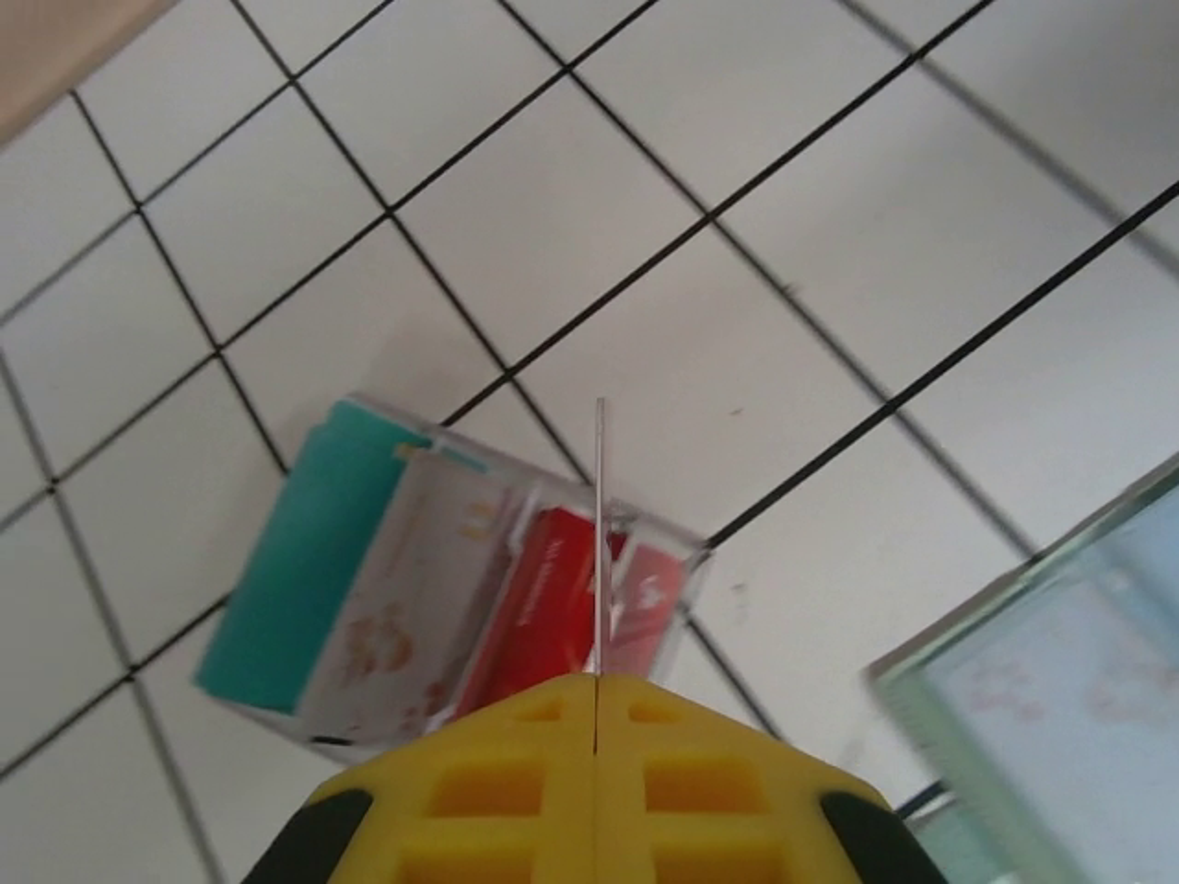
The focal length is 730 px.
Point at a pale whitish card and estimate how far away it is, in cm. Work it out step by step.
Location: (424, 588)
Opposite edges: (355, 740), (476, 472)
Size in the image = √((476 − 355)² + (740 − 472)²) = 294 px
Physical size ≈ 8.6 cm
Distance = focal length × physical size ÷ size in the image = 730 × 8.6 ÷ 294 = 21.4 cm
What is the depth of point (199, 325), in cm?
33.1
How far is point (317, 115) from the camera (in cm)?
34.5
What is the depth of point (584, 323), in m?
0.284
